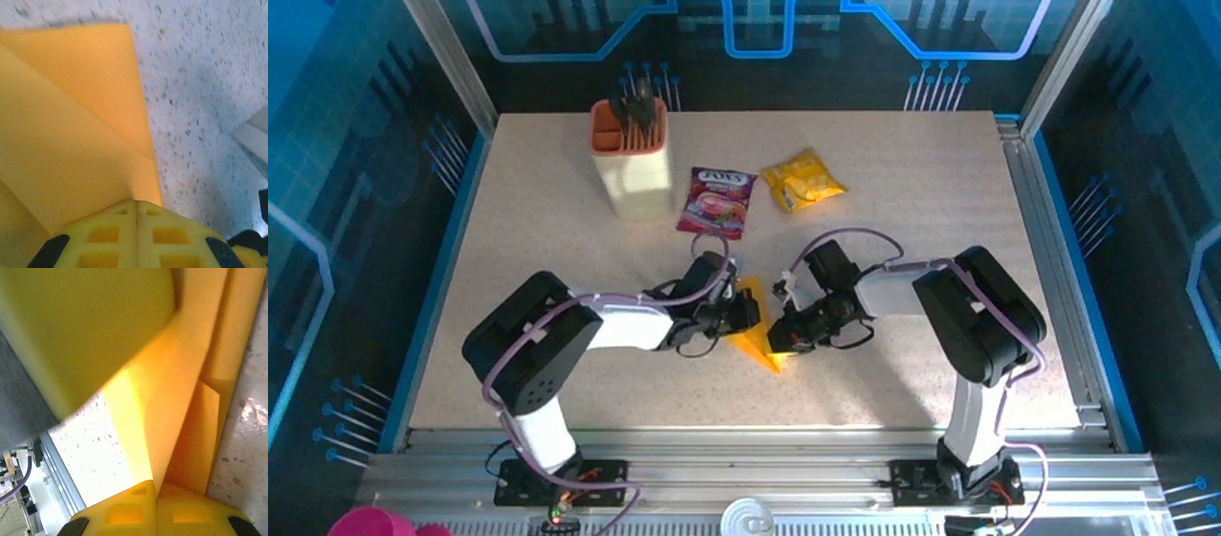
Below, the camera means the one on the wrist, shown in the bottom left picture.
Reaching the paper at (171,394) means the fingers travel 4 mm right, 45 mm up and 3 mm back.
